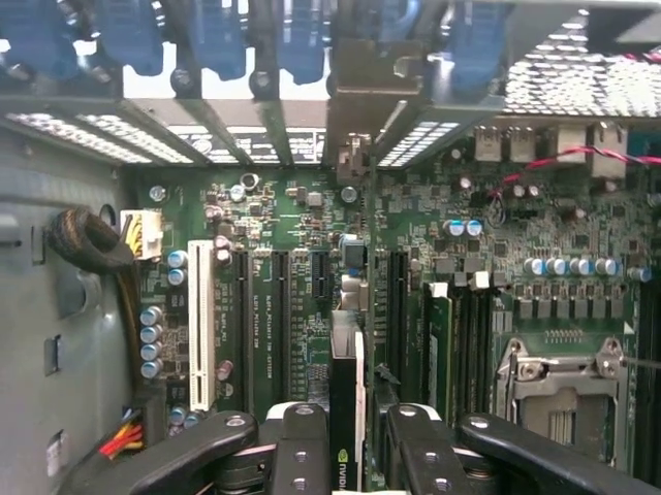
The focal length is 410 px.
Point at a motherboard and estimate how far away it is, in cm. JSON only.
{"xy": [492, 291], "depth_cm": 21.1}
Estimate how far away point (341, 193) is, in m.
0.216
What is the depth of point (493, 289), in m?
0.210
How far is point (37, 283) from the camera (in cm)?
14.6
